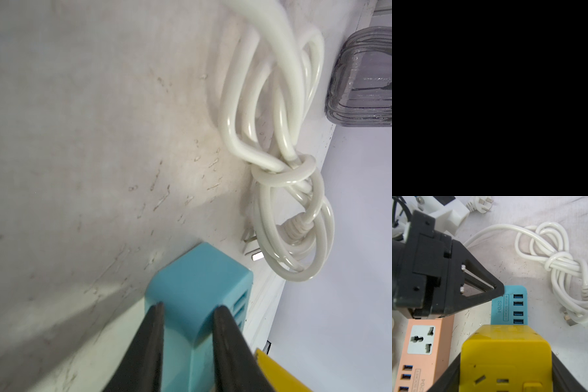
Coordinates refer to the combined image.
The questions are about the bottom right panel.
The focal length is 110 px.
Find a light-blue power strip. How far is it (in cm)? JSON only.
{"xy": [509, 306], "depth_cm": 14.7}
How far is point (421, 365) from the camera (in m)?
0.141
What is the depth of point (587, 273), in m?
0.138
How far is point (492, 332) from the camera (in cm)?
9.5
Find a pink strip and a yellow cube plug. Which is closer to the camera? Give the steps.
Pink strip: pixel (424, 348), depth ≈ 14.6 cm
Yellow cube plug: pixel (502, 340), depth ≈ 7.2 cm
Compare the depths: 7.2 < 14.6
Closer to the camera: yellow cube plug
